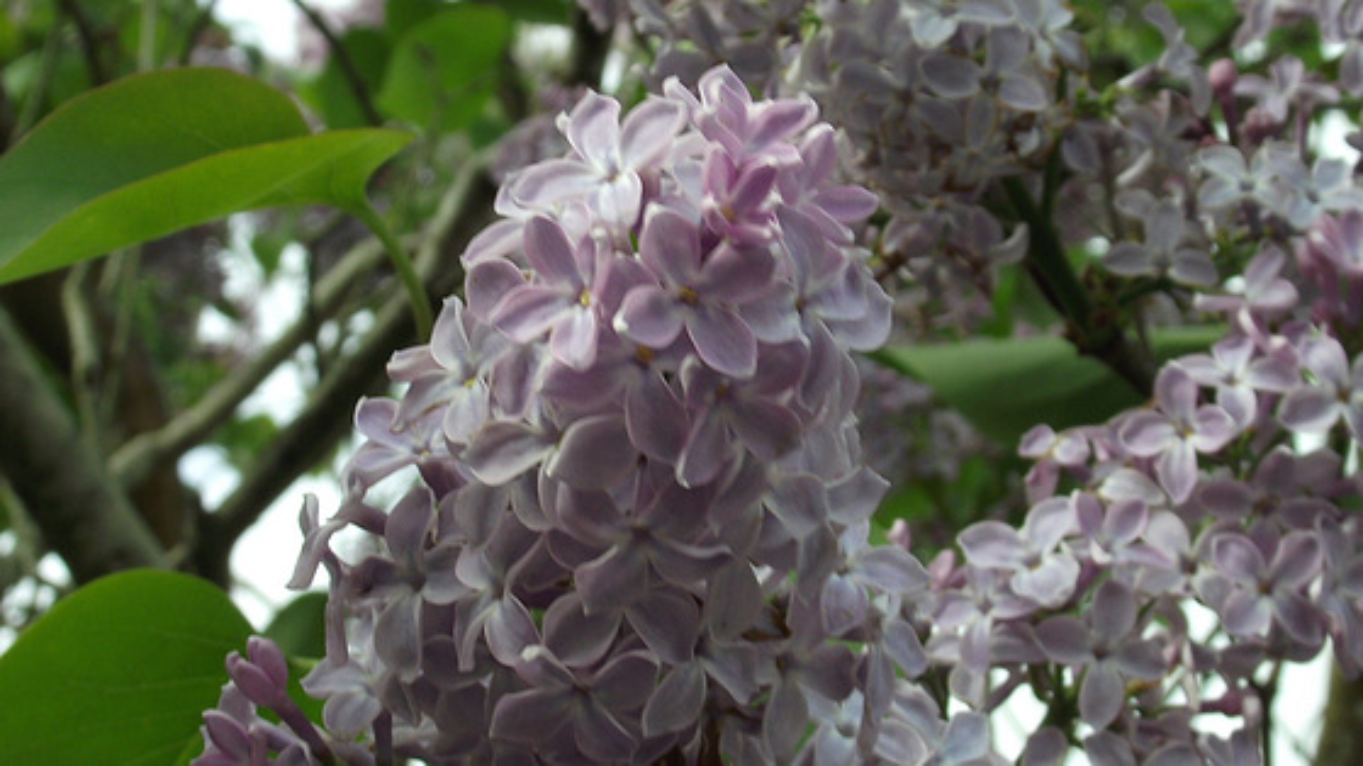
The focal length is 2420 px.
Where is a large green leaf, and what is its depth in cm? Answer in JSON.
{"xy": [1030, 380], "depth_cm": 38.3}
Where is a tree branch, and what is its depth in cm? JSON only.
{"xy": [346, 375], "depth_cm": 45.5}
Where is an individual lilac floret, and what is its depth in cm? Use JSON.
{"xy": [604, 159], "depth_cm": 25.2}
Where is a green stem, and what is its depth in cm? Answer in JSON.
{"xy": [1072, 290], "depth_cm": 35.6}
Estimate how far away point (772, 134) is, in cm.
24.8
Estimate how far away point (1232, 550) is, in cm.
29.7
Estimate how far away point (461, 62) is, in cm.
51.4
